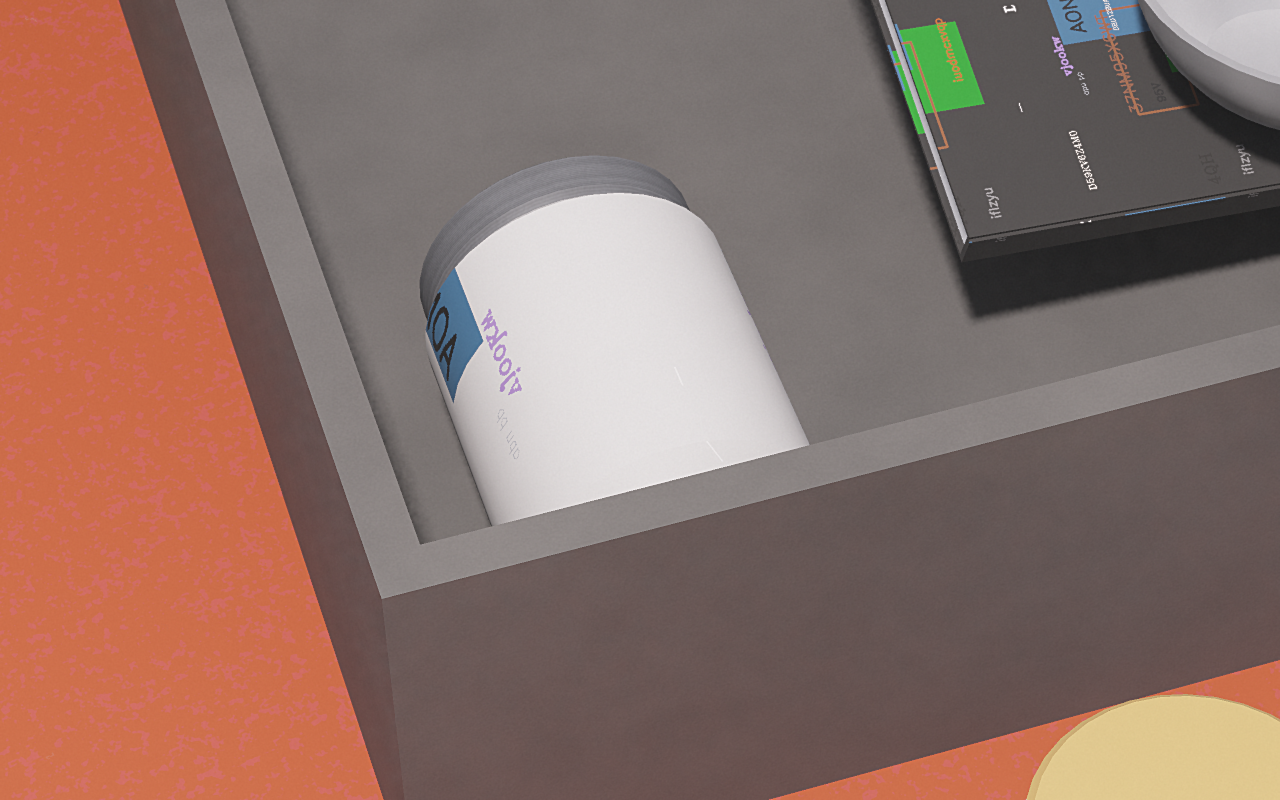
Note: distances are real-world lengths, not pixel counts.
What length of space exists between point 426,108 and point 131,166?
8.8 centimetres

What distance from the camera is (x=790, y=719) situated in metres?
0.94

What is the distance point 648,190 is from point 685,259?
0.03 meters

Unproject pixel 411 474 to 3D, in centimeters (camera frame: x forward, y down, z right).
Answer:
(103.6, 2.0, -6.2)

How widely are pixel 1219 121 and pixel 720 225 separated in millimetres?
149

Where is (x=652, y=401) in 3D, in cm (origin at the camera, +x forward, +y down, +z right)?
(94.2, 0.0, 0.3)

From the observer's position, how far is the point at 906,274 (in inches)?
42.56

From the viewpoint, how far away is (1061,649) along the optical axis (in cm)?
95.9

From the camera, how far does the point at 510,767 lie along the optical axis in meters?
0.92

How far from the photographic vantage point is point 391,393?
105.5 centimetres

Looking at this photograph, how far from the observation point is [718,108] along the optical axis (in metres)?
1.13

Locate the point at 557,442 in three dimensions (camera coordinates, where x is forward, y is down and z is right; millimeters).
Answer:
(945, 10, -20)

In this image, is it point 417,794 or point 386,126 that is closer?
point 417,794

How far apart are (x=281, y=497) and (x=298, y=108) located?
0.480ft

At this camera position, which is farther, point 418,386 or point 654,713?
point 418,386

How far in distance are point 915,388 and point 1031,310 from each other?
4.4 centimetres

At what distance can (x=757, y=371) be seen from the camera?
96.5 cm

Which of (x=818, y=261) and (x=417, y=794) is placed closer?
(x=417, y=794)

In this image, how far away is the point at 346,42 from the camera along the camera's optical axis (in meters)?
1.15

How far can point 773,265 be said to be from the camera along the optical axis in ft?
3.56

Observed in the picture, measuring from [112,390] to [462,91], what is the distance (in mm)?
147
